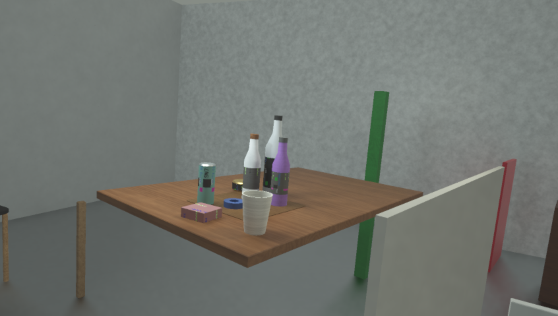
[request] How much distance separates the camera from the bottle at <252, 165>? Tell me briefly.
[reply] The bottle at <252, 165> sits 49.6 inches from the camera.
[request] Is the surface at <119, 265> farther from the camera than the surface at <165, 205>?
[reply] yep
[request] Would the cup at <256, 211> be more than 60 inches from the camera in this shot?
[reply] nope
